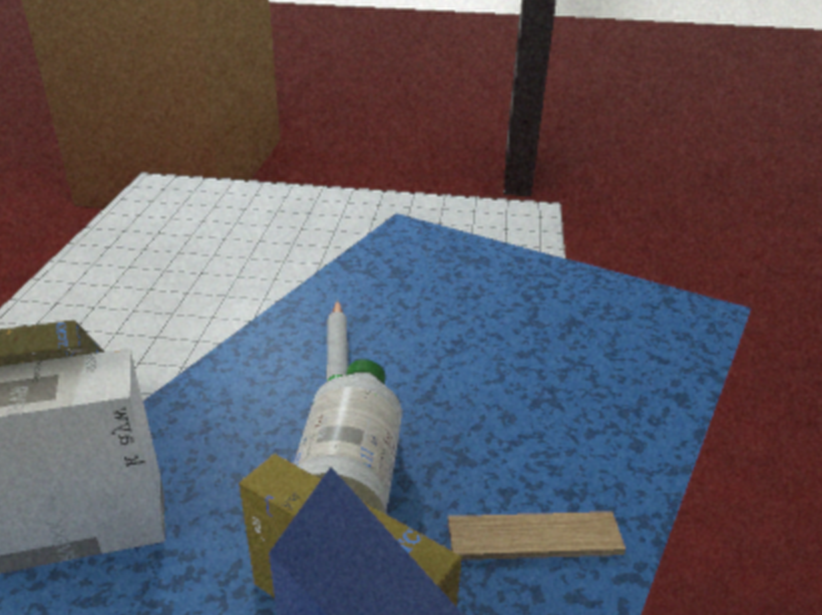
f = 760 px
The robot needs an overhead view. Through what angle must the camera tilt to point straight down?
57°

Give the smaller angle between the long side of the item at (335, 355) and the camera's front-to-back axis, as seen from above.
5°

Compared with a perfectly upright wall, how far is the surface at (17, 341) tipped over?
46°

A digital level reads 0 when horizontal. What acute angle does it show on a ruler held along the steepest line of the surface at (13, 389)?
0°

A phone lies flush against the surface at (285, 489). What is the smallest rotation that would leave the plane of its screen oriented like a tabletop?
0°

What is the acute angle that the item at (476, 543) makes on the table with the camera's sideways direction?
4°

